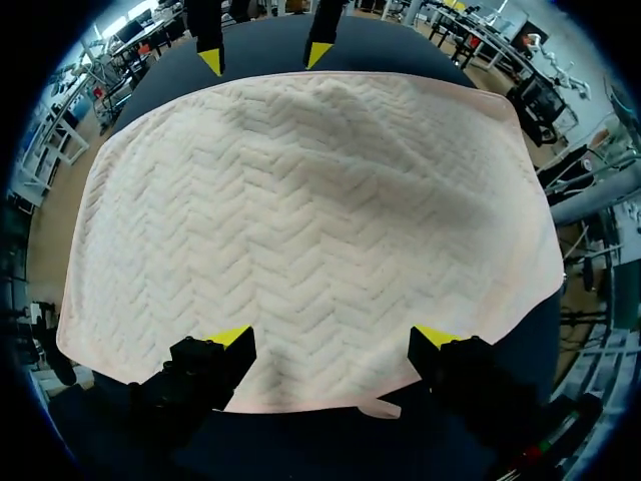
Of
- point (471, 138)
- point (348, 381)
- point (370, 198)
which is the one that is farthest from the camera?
point (471, 138)

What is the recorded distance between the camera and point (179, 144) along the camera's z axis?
152 millimetres

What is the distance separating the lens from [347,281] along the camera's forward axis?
146 millimetres

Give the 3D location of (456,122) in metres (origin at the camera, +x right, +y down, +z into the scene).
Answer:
(0.161, -0.158, 0.198)

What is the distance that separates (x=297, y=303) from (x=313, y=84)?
8.58 inches

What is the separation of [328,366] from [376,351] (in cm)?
3.6

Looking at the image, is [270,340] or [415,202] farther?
[415,202]

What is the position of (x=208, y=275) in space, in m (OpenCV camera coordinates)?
(-0.086, 0.019, 0.135)

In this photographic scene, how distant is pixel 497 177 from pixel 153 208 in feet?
1.204

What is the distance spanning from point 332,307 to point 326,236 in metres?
0.049

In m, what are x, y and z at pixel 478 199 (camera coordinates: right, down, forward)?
(0.153, -0.050, 0.175)

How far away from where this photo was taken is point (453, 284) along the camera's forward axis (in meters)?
0.154

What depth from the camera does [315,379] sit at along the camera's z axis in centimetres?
12.8

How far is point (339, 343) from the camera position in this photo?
136 millimetres

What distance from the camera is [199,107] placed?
16.3 centimetres

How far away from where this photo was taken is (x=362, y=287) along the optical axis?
14.6 cm

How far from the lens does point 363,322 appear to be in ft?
0.461

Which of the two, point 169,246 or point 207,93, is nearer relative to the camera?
point 169,246

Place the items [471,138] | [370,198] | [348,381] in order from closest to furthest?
[348,381] < [370,198] < [471,138]

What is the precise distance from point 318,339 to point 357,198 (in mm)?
106

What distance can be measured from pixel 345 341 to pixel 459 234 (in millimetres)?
133

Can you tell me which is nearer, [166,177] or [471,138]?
[166,177]

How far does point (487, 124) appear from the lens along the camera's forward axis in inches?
8.25
